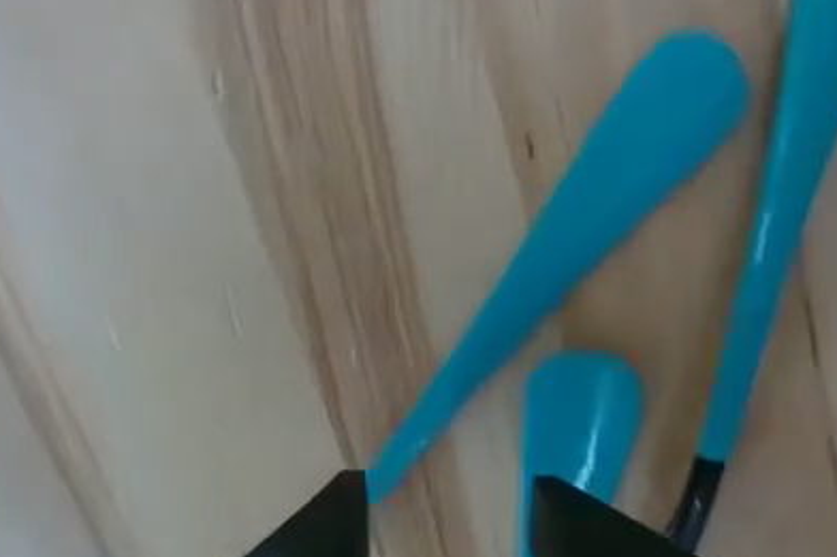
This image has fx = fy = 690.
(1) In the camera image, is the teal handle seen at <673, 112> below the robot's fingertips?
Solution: no
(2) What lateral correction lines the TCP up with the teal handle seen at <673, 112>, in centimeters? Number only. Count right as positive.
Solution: 3.3
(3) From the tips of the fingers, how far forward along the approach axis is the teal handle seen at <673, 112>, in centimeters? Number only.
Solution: 1.6
